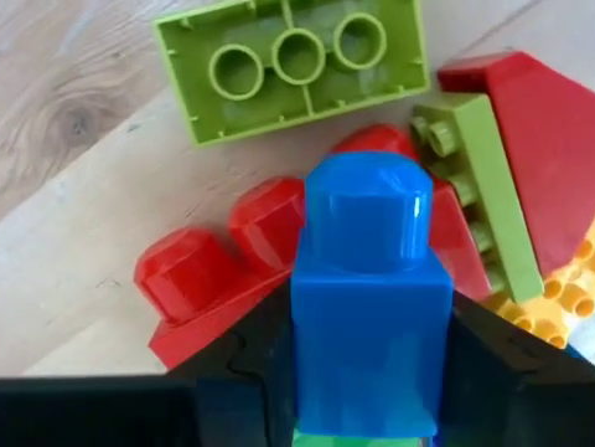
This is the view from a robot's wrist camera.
the depth at the surface at column 546, row 132 (mm)? Format: JSON
Answer:
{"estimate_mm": 100}
the depth at the blue brick seen at column 361, row 292 (mm)? Format: JSON
Answer:
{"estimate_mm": 77}
the depth at the red sloped brick seen at column 565, row 138 (mm)? Format: JSON
Answer:
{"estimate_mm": 101}
the depth at the upturned light-green brick seen at column 293, row 62 (mm)? Format: JSON
Answer:
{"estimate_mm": 103}
the depth at the surface at column 248, row 116 (mm)? Format: JSON
Answer:
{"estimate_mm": 107}
the depth at the surface at column 255, row 342 (mm)? Format: JSON
Answer:
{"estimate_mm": 69}
